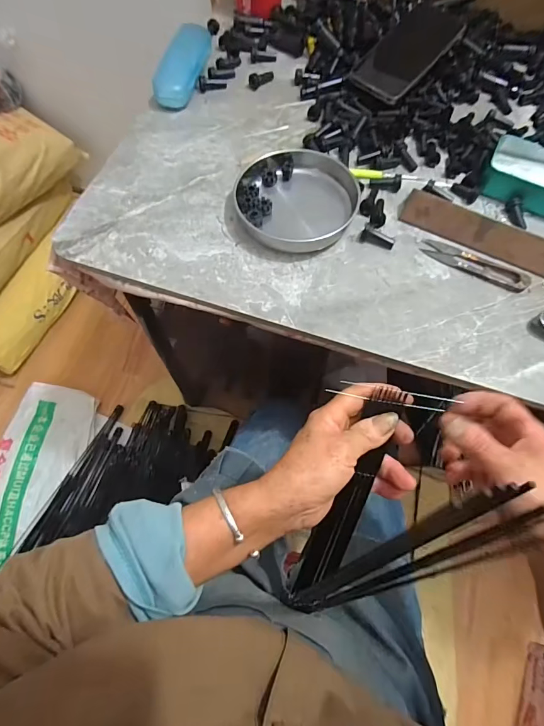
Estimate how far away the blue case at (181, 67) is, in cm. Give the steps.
Opposite edges: (201, 25), (161, 108)
True size ≈ 12.6 cm
Apparent size = √((201 - 161)² + (108 - 25)²) = 92 px
Focal length ≈ 390 px
Distance from the camera = focal length × true size / apparent size = 390 × 12.6 / 92 = 53.4 cm
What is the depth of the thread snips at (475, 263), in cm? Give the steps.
Opposite edges: (419, 243), (528, 287)
True size ≈ 13.0 cm
Apparent size = √((528 - 419)² + (287 - 243)²) = 118 px
Distance from the camera = focal length × true size / apparent size = 390 × 13.0 / 118 = 43.0 cm
